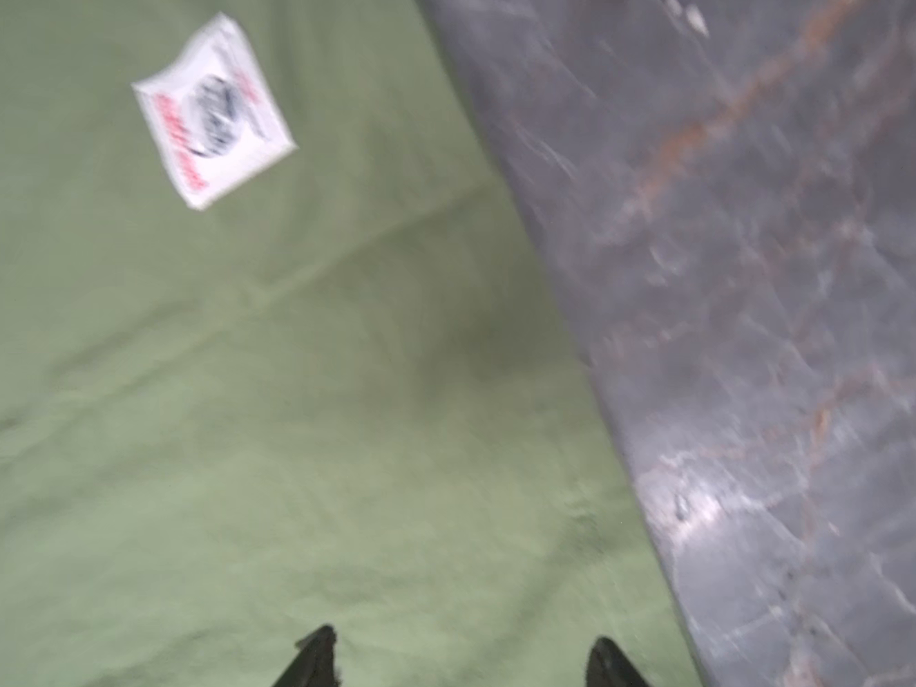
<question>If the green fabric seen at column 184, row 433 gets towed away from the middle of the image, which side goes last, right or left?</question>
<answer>Right</answer>
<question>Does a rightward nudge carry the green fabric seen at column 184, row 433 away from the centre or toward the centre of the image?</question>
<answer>Toward the centre</answer>
